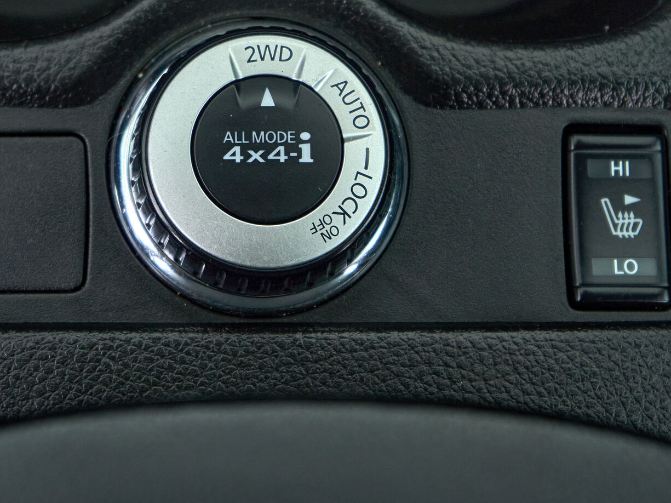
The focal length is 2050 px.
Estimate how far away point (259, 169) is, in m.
0.399
